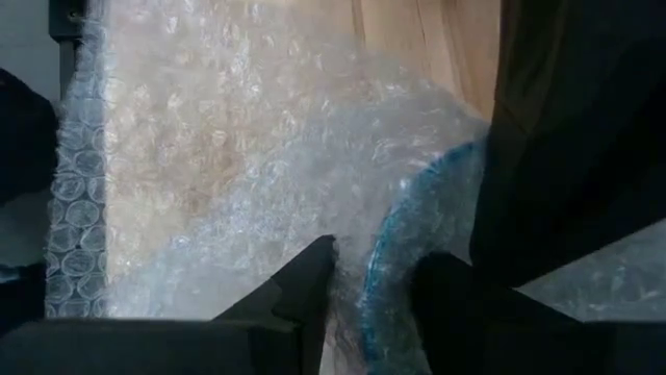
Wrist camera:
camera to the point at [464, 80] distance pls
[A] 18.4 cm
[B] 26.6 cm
A
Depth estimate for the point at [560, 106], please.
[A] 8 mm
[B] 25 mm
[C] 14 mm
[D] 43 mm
D
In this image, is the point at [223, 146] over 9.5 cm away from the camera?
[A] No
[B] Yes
B
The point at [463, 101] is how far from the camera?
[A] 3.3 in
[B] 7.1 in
B
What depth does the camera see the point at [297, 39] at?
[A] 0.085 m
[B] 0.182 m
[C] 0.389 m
B
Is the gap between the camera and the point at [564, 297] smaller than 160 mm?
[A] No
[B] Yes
B
